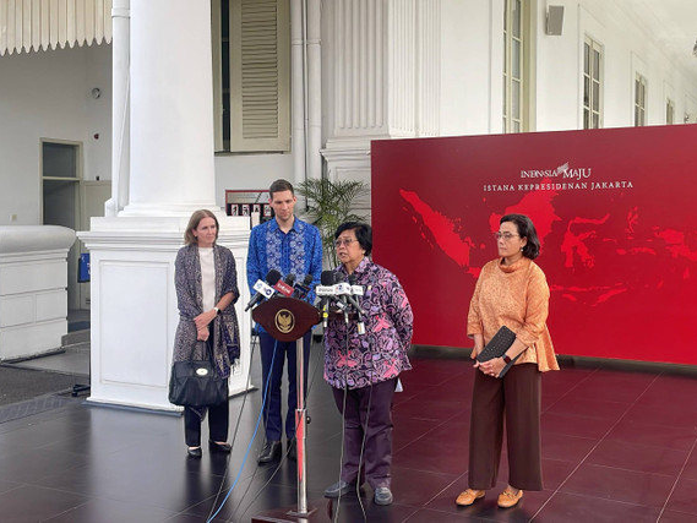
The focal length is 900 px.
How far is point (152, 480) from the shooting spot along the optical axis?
473cm

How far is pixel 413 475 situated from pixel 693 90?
25.0 meters

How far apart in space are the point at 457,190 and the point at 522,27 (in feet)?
19.0

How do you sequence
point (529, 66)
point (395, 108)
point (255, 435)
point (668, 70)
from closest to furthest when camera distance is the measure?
point (255, 435) < point (395, 108) < point (529, 66) < point (668, 70)

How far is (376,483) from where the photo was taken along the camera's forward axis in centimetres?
430

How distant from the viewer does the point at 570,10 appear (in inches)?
550

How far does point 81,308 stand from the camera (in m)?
12.6

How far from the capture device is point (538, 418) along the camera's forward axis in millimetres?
4176

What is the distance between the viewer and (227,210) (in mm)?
9723

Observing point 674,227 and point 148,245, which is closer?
point 148,245

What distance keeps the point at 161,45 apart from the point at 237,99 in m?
3.44

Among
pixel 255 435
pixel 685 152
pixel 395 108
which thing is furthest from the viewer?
pixel 395 108

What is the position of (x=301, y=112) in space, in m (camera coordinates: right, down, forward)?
(-0.48, -1.53, 9.29)

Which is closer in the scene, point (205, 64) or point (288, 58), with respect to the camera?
point (205, 64)

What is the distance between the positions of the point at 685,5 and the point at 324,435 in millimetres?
15077

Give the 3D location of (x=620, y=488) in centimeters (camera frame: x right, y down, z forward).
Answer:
(137, 114, 456)

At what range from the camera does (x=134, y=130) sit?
6.44 metres

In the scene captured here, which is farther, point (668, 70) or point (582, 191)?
point (668, 70)

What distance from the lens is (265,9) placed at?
9547 mm

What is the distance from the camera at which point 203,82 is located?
21.2ft

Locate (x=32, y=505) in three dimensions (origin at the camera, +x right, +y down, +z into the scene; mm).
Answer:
(-1529, 1180, 4366)

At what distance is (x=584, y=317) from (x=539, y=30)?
6437mm

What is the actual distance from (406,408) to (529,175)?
8.48 ft
